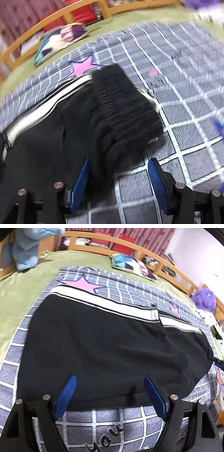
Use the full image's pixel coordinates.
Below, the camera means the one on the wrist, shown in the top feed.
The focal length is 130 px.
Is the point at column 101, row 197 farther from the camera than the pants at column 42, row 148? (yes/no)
no

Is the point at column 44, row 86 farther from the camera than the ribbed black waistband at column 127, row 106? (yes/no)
yes

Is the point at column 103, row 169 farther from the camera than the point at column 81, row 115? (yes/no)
no

